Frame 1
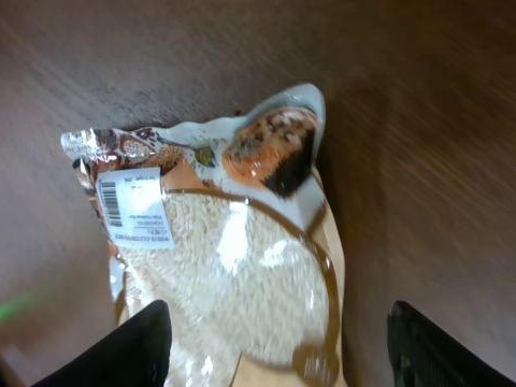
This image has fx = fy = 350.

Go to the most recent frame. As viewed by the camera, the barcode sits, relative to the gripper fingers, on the left.
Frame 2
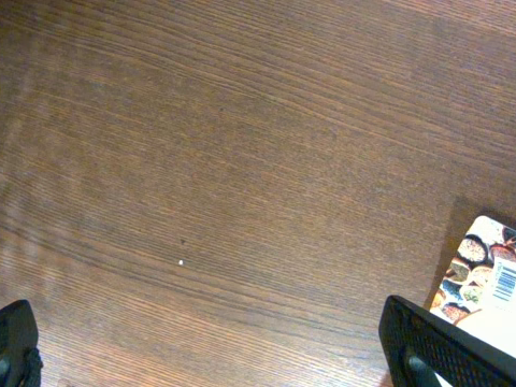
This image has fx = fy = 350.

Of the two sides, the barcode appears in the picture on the right.
